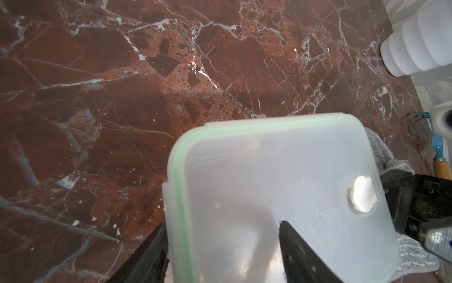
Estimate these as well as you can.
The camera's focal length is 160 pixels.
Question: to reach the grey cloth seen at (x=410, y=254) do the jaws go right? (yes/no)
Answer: yes

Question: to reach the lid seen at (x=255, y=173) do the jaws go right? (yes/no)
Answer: yes

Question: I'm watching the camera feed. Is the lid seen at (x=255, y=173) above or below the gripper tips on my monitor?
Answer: The lid seen at (x=255, y=173) appears above the gripper tips in the frame.

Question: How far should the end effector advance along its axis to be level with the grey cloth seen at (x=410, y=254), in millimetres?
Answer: Something like 93 millimetres.

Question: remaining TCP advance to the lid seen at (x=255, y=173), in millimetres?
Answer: Estimated 20 millimetres.

